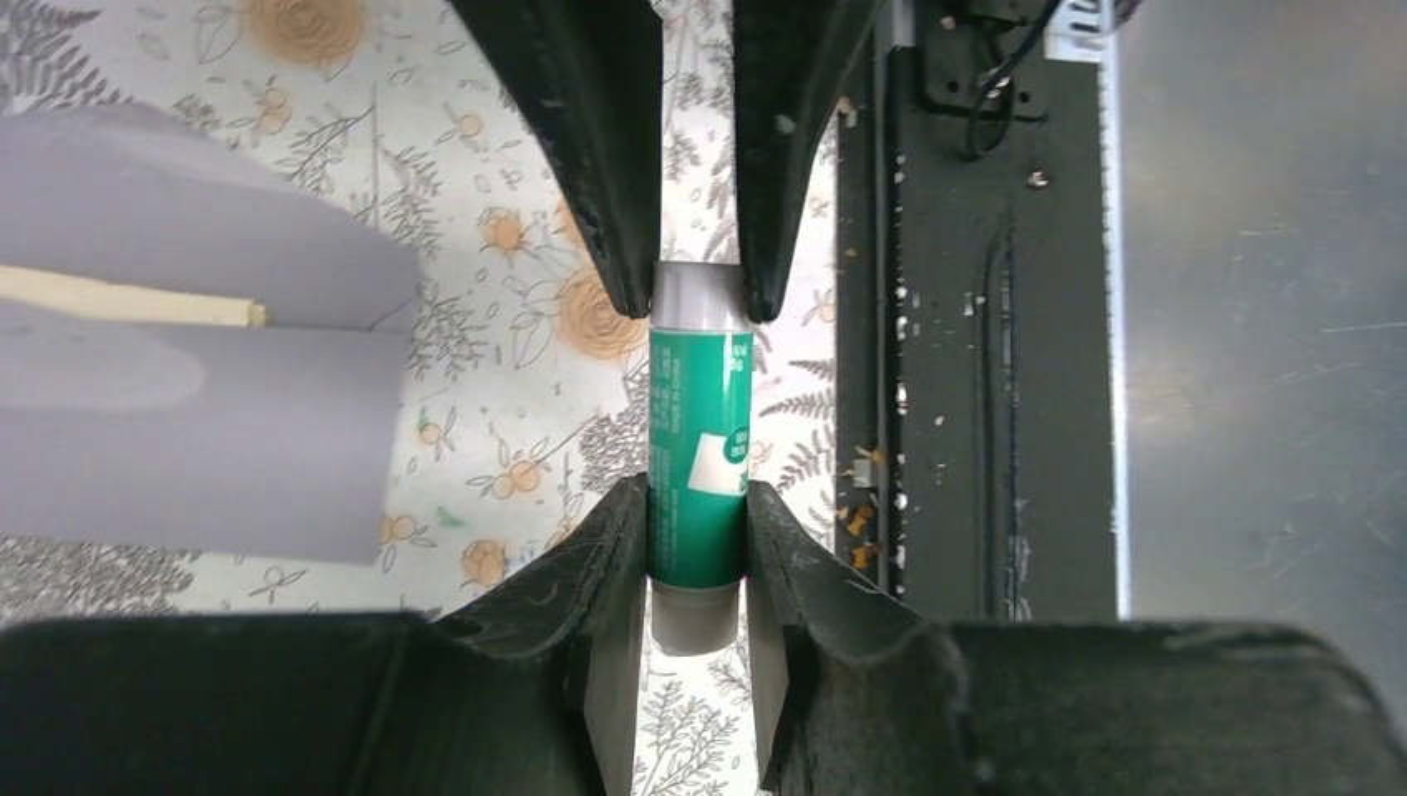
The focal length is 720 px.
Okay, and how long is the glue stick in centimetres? 7.2 cm
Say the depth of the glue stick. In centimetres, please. 12.1 cm
